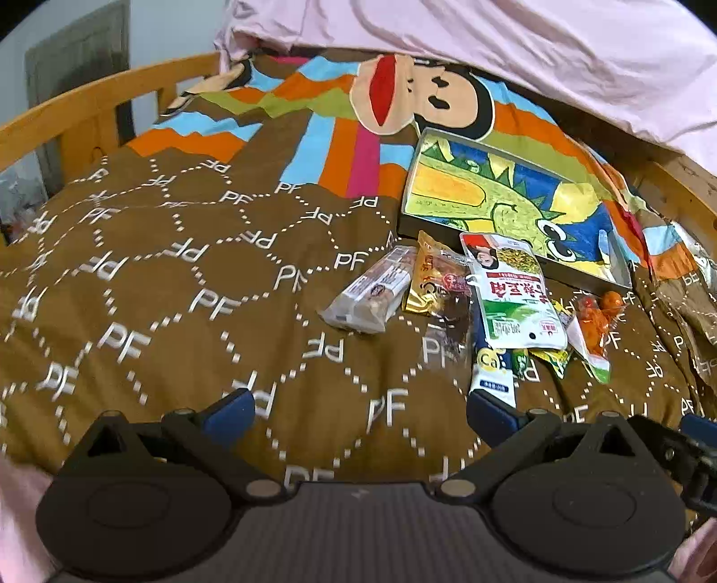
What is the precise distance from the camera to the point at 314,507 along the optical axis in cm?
5.4

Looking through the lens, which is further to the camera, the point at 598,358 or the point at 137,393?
the point at 598,358

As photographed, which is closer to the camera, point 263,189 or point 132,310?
point 132,310

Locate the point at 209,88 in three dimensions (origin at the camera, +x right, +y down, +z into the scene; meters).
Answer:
(-0.304, -0.449, 0.506)

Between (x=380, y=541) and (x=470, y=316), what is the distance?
268mm

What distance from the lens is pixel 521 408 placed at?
250 mm

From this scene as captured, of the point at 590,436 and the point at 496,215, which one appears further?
the point at 496,215

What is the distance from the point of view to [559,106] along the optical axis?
605 mm

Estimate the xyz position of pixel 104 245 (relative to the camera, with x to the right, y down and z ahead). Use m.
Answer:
(-0.210, -0.053, 0.207)

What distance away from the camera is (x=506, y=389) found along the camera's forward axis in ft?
0.839

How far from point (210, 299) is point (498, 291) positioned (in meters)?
0.260

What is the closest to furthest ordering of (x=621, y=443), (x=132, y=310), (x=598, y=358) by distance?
(x=621, y=443)
(x=132, y=310)
(x=598, y=358)

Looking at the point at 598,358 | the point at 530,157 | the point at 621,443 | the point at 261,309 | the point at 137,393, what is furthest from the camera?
the point at 530,157

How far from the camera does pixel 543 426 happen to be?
8.1 centimetres

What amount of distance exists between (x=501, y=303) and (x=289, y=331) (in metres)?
0.197

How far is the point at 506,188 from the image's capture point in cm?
49.9

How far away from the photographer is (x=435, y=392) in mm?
231

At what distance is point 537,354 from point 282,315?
0.779ft

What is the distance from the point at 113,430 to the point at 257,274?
0.692 ft

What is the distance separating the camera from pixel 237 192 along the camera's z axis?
13.57 inches

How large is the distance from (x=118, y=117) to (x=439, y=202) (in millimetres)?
544

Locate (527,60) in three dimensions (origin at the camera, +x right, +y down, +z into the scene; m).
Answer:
(0.375, -0.566, 0.516)

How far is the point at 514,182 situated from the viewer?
1.680ft
